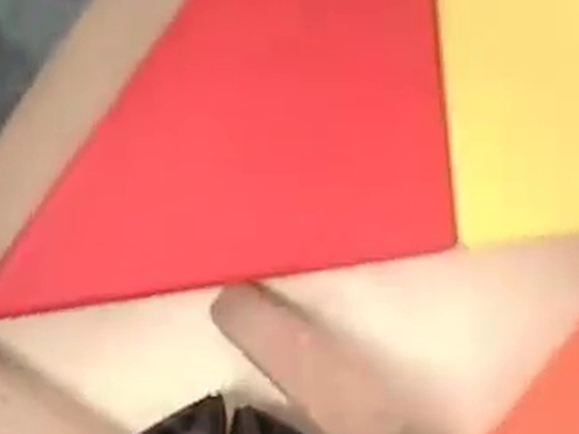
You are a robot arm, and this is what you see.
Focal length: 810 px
Q: Distance of the spot at (274, 374) from the lens (centimetres)?
A: About 11.4 centimetres
Q: Distance of the spot at (238, 352) from the lens (centimetres)?
A: About 12.1 centimetres
Q: Distance of the spot at (456, 208) from the lens (centimetres)?
A: About 11.5 centimetres
Q: Distance of the spot at (476, 274) from the lens (centimetres)?
A: About 12.2 centimetres
Q: Distance of the spot at (50, 199) from the lens (centimetres)?
A: About 11.0 centimetres
Q: Distance of the spot at (260, 59) from the lens (centimetres)?
A: About 11.1 centimetres
Q: What's the distance to the spot at (435, 306) from the camera position (centimetres)?
A: About 12.2 centimetres
Q: The spot at (476, 274) is how far from the spot at (50, 199) (centimetres)?
A: About 6.2 centimetres
